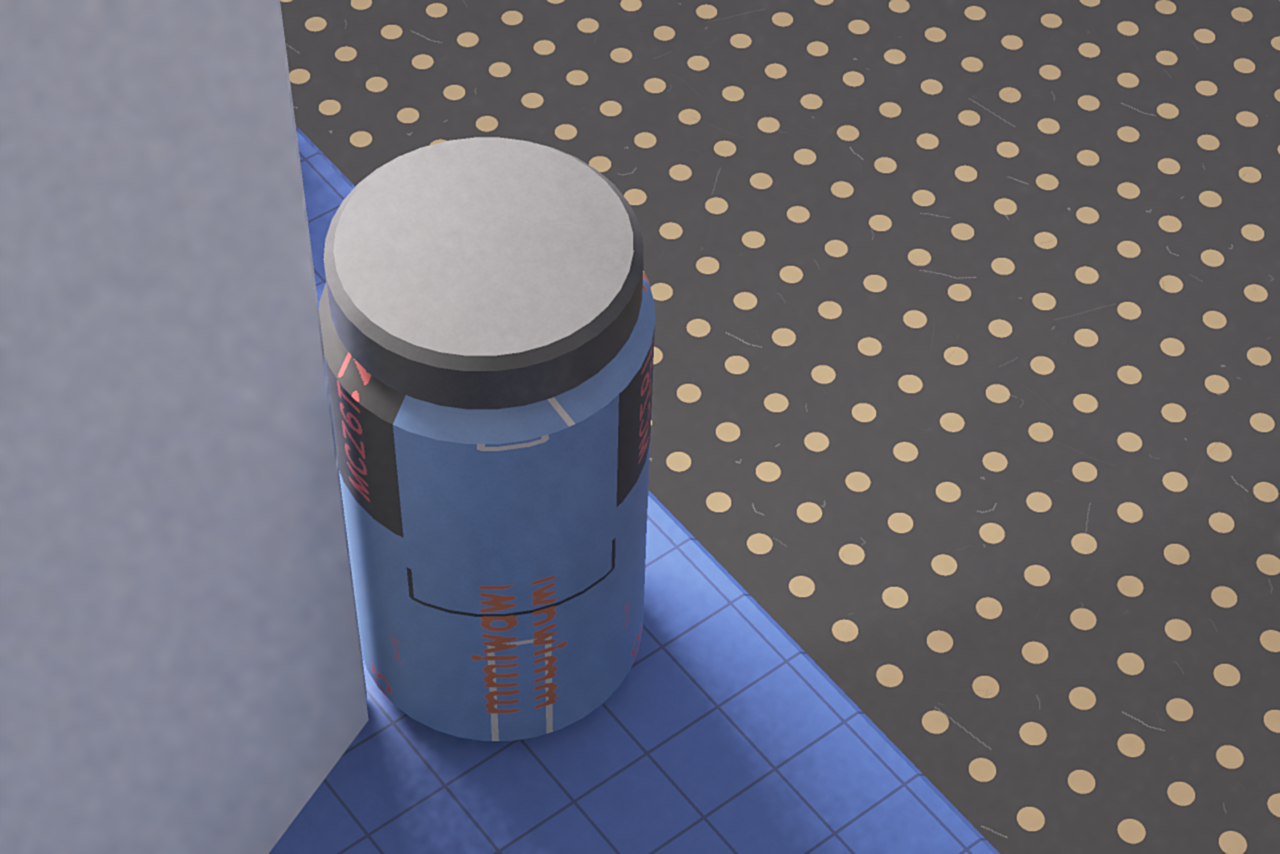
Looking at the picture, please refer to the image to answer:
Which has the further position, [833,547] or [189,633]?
[833,547]

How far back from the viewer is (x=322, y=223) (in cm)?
63.2

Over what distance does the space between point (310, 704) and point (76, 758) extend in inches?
3.59

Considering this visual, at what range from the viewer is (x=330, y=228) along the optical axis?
45.3cm

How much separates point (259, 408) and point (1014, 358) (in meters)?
1.311

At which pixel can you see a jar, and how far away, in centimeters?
[492,431], 44.4 centimeters

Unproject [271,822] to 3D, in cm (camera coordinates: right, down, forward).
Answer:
(-7.9, 8.5, 50.9)

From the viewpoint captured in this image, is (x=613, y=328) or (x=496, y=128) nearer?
(x=613, y=328)

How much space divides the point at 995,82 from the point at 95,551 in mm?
1552

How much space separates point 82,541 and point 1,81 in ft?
0.312

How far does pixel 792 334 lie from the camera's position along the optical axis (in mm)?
1700

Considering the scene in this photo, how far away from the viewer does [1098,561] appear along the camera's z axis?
5.184 feet

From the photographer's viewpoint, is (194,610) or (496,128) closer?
(194,610)

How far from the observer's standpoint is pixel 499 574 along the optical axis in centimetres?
47.7

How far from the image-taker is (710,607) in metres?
0.557

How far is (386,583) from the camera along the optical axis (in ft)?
1.617

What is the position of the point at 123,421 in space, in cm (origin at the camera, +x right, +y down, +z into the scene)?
(-8.3, -0.1, 38.2)

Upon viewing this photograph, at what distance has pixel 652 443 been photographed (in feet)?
5.364
